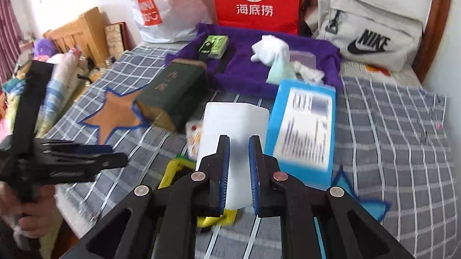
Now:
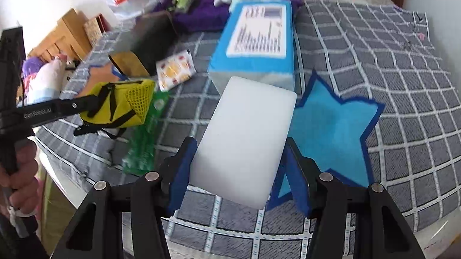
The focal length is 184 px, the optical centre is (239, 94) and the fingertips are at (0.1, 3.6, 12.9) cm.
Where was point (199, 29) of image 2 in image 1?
[235, 91]
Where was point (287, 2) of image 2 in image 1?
[332, 91]
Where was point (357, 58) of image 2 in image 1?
[380, 157]
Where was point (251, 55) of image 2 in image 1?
[297, 162]
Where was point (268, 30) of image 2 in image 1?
[315, 131]
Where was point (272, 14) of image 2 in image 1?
[319, 108]
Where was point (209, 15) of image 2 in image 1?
[249, 82]
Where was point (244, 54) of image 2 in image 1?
[291, 160]
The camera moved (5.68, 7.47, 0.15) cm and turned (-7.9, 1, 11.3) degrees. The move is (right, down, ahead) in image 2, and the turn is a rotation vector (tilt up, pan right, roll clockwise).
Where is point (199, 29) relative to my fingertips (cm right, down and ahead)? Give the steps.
In image 1: (235, 91)
Lens distortion: too large to triangulate
Estimated depth ~ 33.1 cm
Right of the camera ~ -7.5 cm
Down from the camera ~ -12.3 cm
Offset = (right, down, depth) - fingertips = (-7.5, -12.3, 33.1) - (0.1, 3.6, 12.9) = (-7.6, -15.9, 20.2) cm
Is that point where the fingertips would close? no
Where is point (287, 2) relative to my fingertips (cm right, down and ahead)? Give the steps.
In image 1: (332, 91)
Lens distortion: too large to triangulate
Estimated depth ~ 24.7 cm
Right of the camera ~ 7.3 cm
Down from the camera ~ -13.8 cm
Offset = (right, down, depth) - fingertips = (7.3, -13.8, 24.7) - (0.1, 3.6, 12.9) = (7.2, -17.4, 11.8) cm
Is that point where the fingertips would close? no
